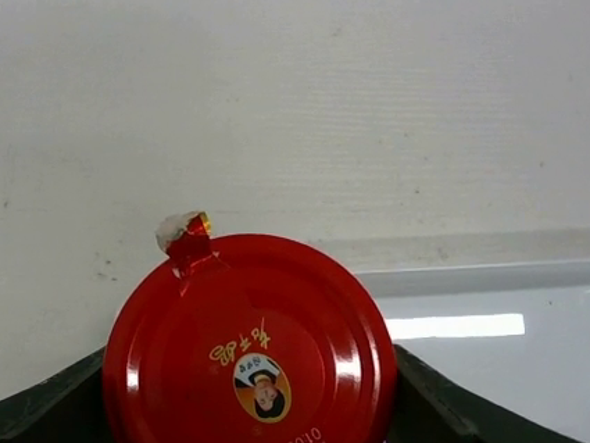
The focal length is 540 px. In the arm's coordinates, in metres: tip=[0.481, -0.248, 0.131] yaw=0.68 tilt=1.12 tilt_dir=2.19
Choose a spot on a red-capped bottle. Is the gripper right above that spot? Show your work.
Red-capped bottle: at (250, 379)
Spot straight below the gripper: (253, 357)
Error right in the picture ≈ -0.003 m
Error up in the picture ≈ -0.010 m
Picture right, in the arm's axes = (cos(yaw), sin(yaw)) = (cos(0.68), sin(0.68)) = (0.778, 0.629)
Picture up, in the arm's axes = (-sin(yaw), cos(yaw)) = (-0.629, 0.778)
Move = error right × picture right + error up × picture up = -0.003 × (0.778, 0.629) + (-0.010) × (-0.629, 0.778) = (0.004, -0.010) m
New position = tip + move = (0.481, -0.248) + (0.004, -0.010) = (0.485, -0.258) m
Distance to move = √(0.004² + (-0.010)²) = 0.011 m
Lined up (within 0.02 m)? 0.011 < 0.02, so yes
